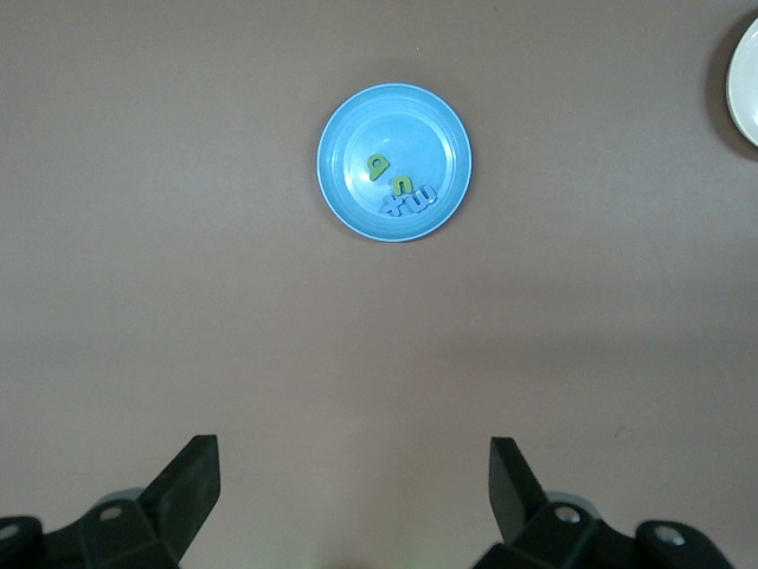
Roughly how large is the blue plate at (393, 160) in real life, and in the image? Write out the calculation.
Physical size ~ 19.9 cm
Edge pixels: (394, 84), (394, 241)
Size in the image = 241 - 84 = 157 px
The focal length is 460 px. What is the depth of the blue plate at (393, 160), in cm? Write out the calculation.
Distance from the camera = focal length * physical size / size in the image = 460 * 19.9 / 157 = 58.3 cm
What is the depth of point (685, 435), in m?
0.658
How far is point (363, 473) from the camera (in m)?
0.680
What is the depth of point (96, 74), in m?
0.610
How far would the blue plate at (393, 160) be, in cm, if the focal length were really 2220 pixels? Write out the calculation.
Distance from the camera = focal length * physical size / size in the image = 2220 * 19.9 / 157 = 281.4 cm
